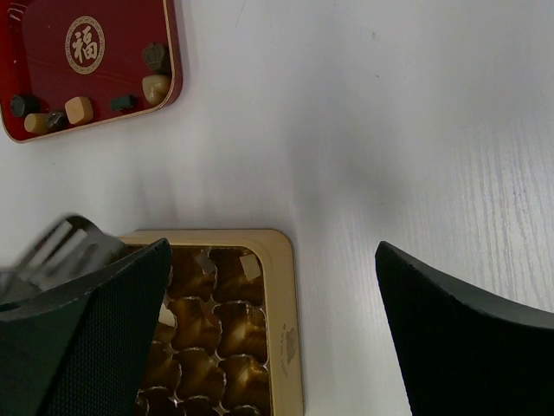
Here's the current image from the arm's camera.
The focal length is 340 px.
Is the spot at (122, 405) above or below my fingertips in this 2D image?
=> Below.
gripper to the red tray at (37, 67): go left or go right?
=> Left.
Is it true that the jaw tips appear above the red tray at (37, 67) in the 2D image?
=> No.
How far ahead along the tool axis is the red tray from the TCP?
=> 10.7 inches.
